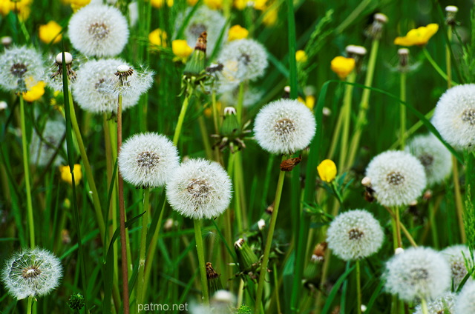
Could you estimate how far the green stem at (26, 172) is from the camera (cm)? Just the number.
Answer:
56.5
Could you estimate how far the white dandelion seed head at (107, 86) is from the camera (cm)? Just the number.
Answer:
50.9
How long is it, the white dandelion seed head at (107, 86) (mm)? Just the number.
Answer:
51
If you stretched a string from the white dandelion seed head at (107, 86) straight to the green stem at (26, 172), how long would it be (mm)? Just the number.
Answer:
101
